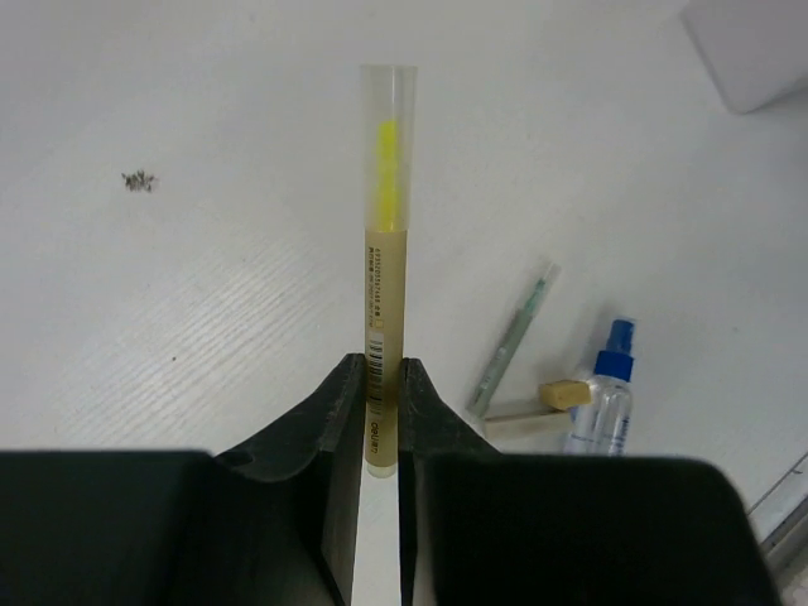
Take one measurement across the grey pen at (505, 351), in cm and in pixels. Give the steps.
Actual size ≈ 11.4 cm
Opposite edges: (474, 413), (551, 262)
Size in pixels = √((551 − 474)² + (413 − 262)²) = 169 px
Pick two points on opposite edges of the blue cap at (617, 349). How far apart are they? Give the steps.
Actual size ≈ 3.8 cm
Opposite edges: (611, 376), (625, 320)
Size in pixels = √((625 − 611)² + (376 − 320)²) = 58 px
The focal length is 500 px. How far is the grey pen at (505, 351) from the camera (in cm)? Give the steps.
Depth = focal length × actual size / size in pixels = 500 × 11.4 / 169 = 33.7 cm
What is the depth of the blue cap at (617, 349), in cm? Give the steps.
Depth = focal length × actual size / size in pixels = 500 × 3.8 / 58 = 32.8 cm
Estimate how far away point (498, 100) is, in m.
0.345
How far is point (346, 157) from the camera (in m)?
0.337
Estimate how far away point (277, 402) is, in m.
0.321
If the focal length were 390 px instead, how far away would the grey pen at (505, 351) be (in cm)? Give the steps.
Depth = focal length × actual size / size in pixels = 390 × 11.4 / 169 = 26.3 cm
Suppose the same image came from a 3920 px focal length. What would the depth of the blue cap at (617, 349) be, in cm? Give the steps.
Depth = focal length × actual size / size in pixels = 3920 × 3.8 / 58 = 256.8 cm
